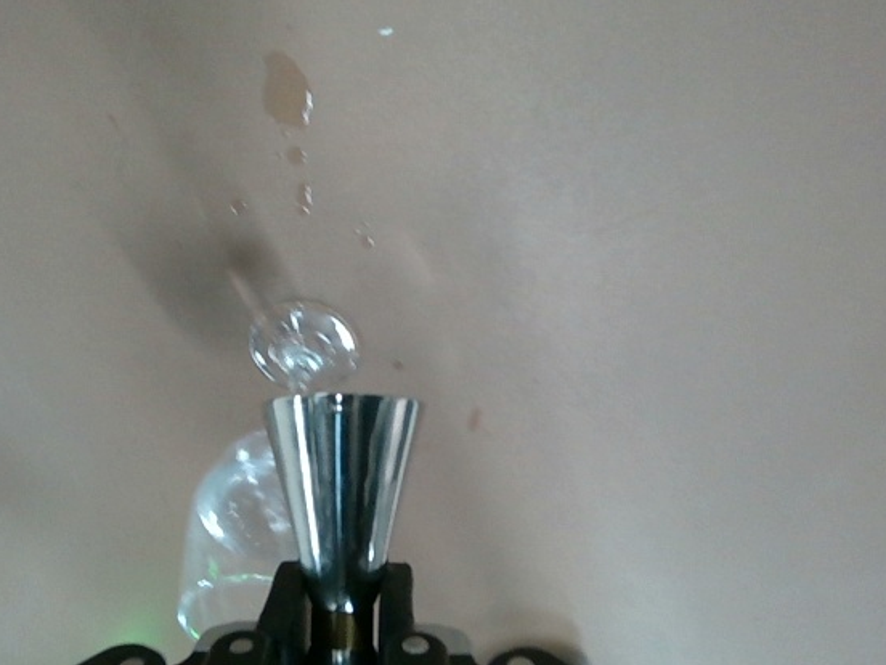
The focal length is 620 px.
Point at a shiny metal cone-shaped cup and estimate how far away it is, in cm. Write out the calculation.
Pixel: (339, 442)
Edges: (332, 611), (344, 393)
Size in pixels = √((344 - 332)² + (611 - 393)²) = 218 px
Real size ≈ 5.4 cm
Distance from the camera = focal length · real size / size in pixels = 620 · 5.4 / 218 = 15.4 cm
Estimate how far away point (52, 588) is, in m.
0.58
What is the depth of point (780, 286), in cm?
37.3
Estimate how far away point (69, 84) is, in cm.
30.6
